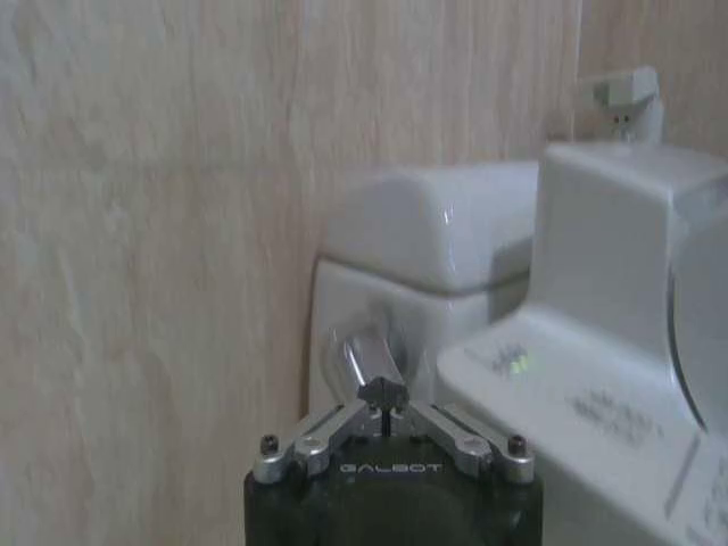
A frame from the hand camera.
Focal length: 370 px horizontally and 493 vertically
How far from the camera would you say the spot at x=97, y=117 is? Roughly is fine. Answer: Roughly 24 cm
Need the camera-distance difference: the spot at x=158, y=133 minus the spot at x=572, y=188. Roughly is fine. Answer: Roughly 6 cm
What is the depth value of the spot at x=614, y=515? Roughly is fine. Answer: Roughly 12 cm
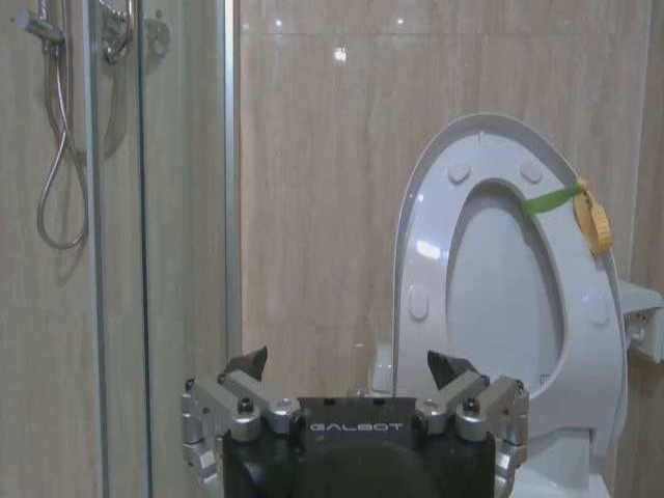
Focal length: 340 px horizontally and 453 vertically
How far from the camera would you say the spot at x=617, y=403 is? Roughly is fine. Answer: Roughly 55 cm
Need the camera-distance difference: the spot at x=190, y=201 minus the raised lid located at x=503, y=281. Roughly is fine. Answer: Roughly 11 cm
What is the depth value of the spot at x=277, y=119? Roughly is fine. Answer: Roughly 93 cm
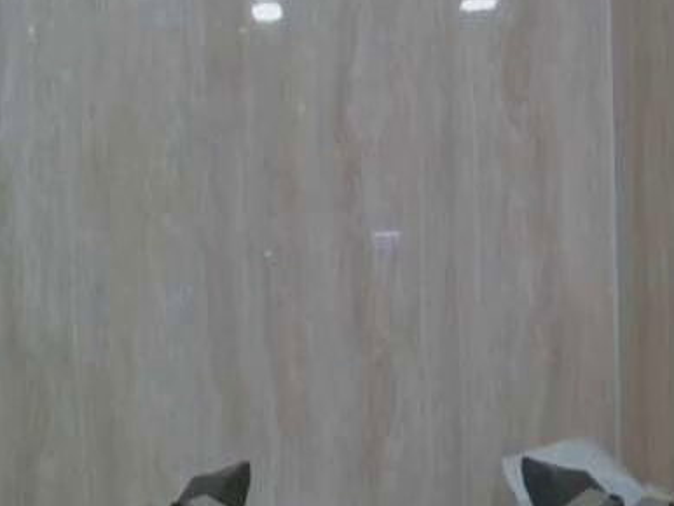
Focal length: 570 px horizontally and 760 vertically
How far from the camera would you say the spot at x=577, y=271 is? Roughly is fine. Answer: Roughly 63 cm
What is the depth value of the spot at x=325, y=337? Roughly is fine. Answer: Roughly 65 cm
